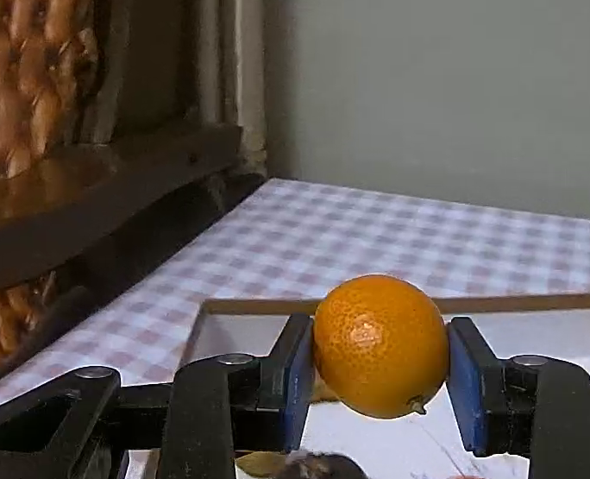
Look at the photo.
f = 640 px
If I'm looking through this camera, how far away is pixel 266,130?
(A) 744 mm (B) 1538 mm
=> A
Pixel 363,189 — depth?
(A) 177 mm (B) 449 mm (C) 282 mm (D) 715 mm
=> D
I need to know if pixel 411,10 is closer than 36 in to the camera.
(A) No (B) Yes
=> B
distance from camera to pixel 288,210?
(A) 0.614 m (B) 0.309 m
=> A
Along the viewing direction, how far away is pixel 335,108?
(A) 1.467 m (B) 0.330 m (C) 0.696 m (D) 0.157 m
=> C
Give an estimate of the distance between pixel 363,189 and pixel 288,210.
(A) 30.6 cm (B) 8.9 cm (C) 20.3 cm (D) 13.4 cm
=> D
